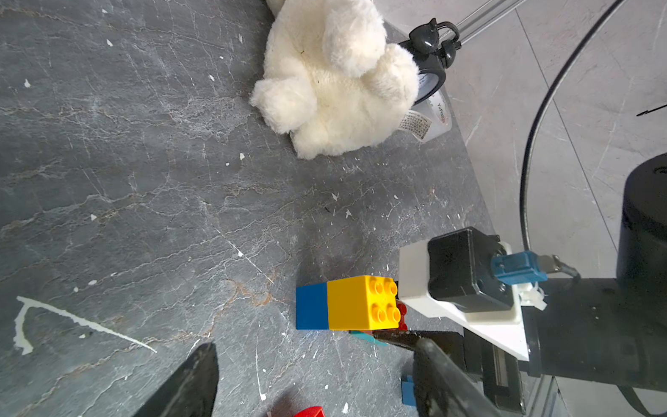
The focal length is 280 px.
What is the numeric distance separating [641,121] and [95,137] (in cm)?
82.9

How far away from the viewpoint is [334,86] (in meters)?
0.260

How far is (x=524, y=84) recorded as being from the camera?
67.2 cm

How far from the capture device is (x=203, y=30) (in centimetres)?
24.5

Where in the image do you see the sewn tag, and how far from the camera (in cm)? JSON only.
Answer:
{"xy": [415, 124], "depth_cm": 29.5}

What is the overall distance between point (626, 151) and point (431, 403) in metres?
0.740

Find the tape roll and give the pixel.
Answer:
(440, 112)

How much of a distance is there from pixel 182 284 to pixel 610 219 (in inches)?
30.28

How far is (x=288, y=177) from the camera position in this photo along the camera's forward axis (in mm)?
271

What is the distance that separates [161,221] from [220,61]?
0.494 ft

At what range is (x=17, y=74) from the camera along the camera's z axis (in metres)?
0.146

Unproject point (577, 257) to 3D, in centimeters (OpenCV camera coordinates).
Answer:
(51.1, 9.6, 63.8)

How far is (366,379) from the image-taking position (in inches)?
10.77

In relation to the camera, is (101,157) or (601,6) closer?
(101,157)

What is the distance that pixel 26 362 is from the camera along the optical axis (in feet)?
0.411

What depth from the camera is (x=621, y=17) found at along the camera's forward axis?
568mm

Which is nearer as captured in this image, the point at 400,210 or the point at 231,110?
the point at 231,110

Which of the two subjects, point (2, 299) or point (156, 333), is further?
point (156, 333)

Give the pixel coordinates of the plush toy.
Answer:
[332, 67]

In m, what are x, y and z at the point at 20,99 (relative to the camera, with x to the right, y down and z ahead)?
(-0.174, -0.056, 0.145)
